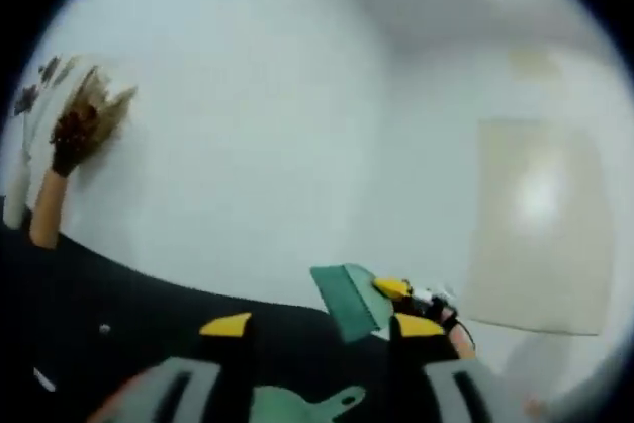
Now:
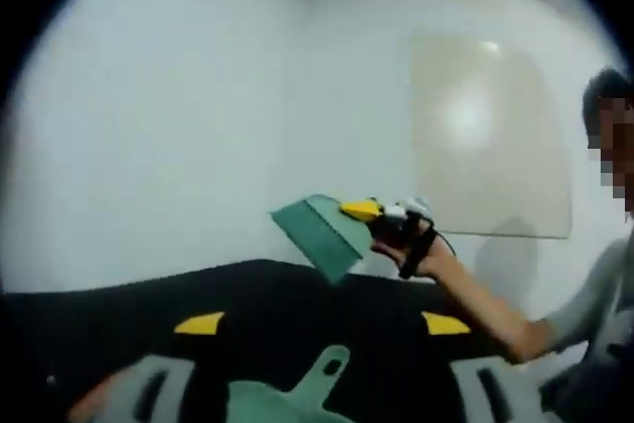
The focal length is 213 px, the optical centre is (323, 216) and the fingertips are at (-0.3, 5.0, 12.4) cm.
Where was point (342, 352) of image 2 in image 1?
[359, 392]
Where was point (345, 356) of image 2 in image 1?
[360, 396]
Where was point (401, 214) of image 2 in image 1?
[427, 299]
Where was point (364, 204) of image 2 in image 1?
[395, 284]
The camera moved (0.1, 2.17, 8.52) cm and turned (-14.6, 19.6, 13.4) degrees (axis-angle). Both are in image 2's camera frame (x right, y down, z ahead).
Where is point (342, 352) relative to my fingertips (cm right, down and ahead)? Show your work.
In image 1: (359, 392)
Lens distortion: too large to triangulate
Depth ≈ 18.1 cm
Right of the camera ≈ 1.8 cm
Down from the camera ≈ 13.6 cm
From the fingertips = (right, down, depth) - fingertips = (1.8, 13.6, 18.1) - (-0.3, 5.0, 12.4) = (2.1, 8.6, 5.7) cm
Would the fingertips close on that exact spot? no
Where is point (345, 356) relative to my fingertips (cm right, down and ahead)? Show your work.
In image 1: (360, 396)
Lens distortion: too large to triangulate
Depth ≈ 17.9 cm
Right of the camera ≈ 2.2 cm
Down from the camera ≈ 14.0 cm
From the fingertips = (right, down, depth) - fingertips = (2.2, 14.0, 17.9) - (-0.3, 5.0, 12.4) = (2.5, 9.0, 5.5) cm
Would the fingertips close on that exact spot? no
